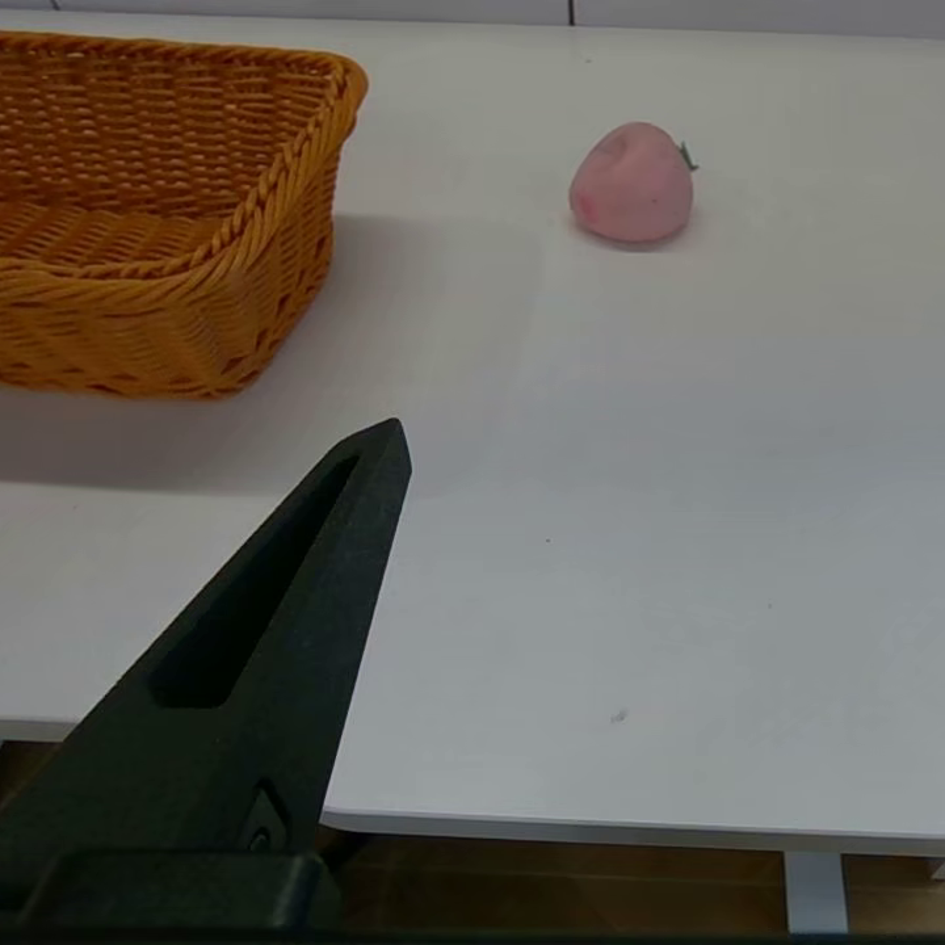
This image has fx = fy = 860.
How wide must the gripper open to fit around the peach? 0.06 meters
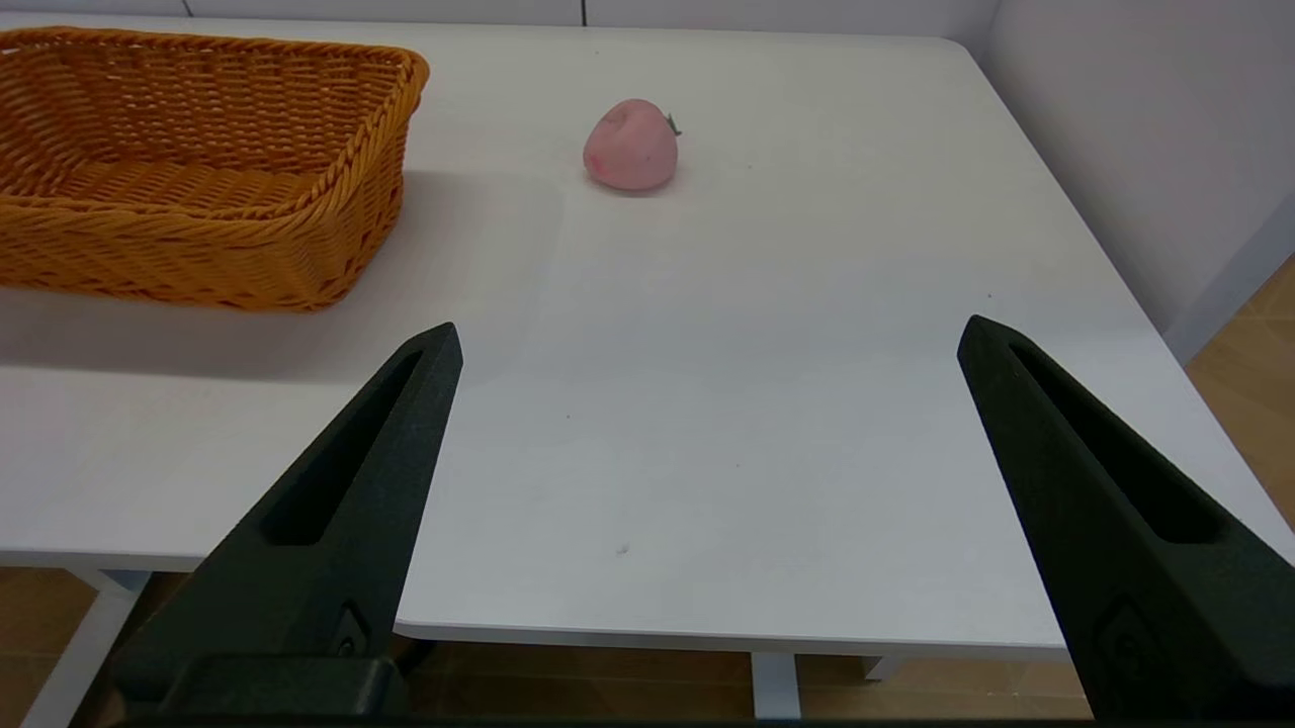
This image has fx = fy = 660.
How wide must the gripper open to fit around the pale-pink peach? 0.06 meters
